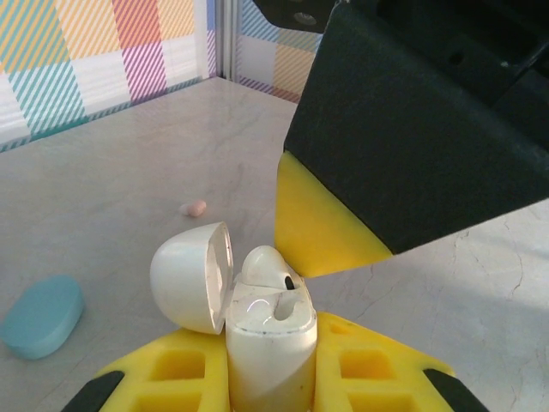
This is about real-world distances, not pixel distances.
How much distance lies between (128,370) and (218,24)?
77.3 cm

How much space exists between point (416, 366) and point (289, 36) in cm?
71.3

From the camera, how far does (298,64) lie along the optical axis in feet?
2.262

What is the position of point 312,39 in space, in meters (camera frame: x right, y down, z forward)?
(0.083, -0.325, 0.648)

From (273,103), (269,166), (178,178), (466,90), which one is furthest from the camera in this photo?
(273,103)

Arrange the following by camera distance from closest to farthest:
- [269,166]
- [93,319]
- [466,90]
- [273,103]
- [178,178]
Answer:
1. [466,90]
2. [93,319]
3. [178,178]
4. [269,166]
5. [273,103]

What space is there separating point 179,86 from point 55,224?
0.442 meters

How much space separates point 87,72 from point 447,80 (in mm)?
582

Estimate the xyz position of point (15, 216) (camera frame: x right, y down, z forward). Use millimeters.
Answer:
(-261, 10, 343)

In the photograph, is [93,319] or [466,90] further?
[93,319]

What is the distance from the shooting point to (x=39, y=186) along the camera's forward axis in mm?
383

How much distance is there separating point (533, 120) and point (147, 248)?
31.9 centimetres

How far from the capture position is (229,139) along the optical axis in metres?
0.508

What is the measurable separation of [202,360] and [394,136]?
59mm

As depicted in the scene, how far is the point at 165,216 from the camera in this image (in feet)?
1.194

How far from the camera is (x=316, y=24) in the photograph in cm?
14.0

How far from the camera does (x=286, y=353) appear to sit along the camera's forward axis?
0.064 metres

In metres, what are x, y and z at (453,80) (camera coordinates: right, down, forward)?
(0.035, -0.024, 0.064)

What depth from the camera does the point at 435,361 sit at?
62 millimetres

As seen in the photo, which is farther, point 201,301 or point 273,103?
point 273,103

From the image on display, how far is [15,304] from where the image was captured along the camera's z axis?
0.242 meters

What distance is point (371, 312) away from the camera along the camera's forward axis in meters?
0.294
